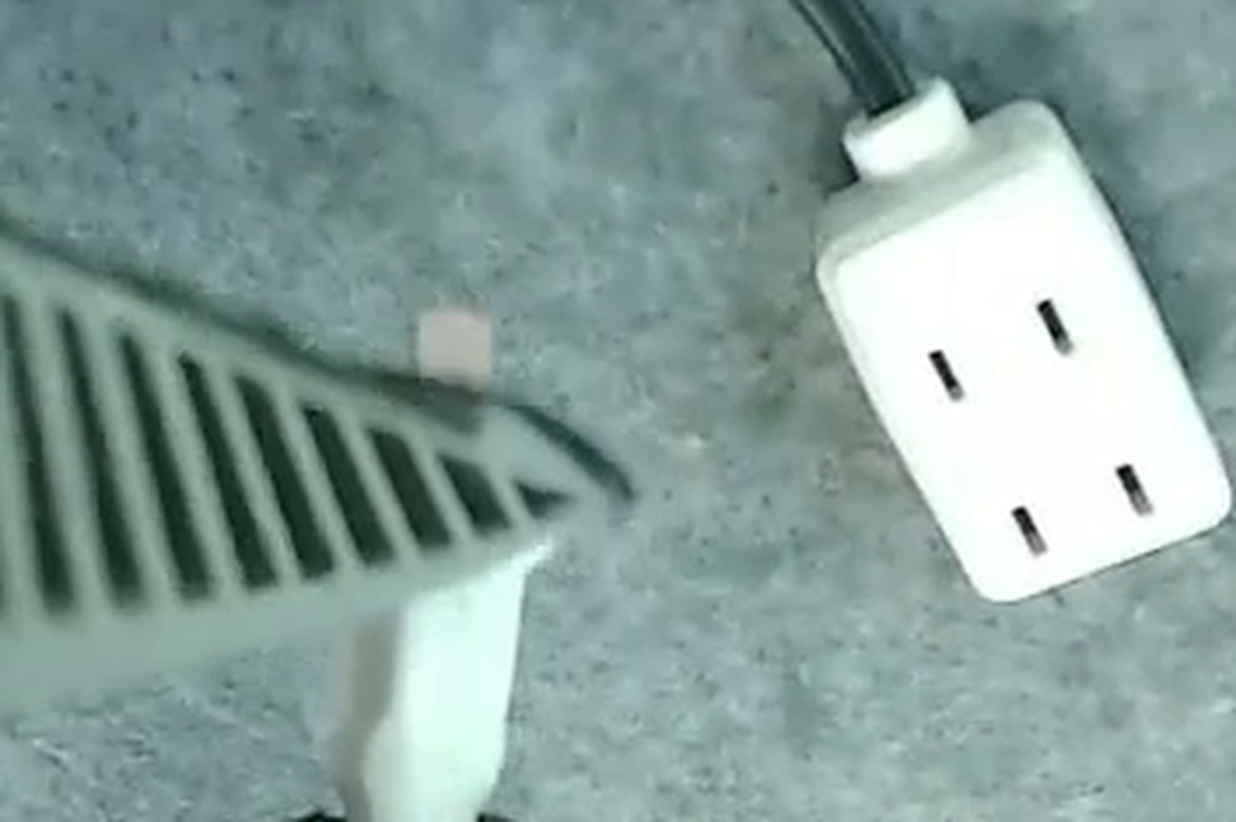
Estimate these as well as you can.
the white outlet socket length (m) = 0.055
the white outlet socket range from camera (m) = 0.169
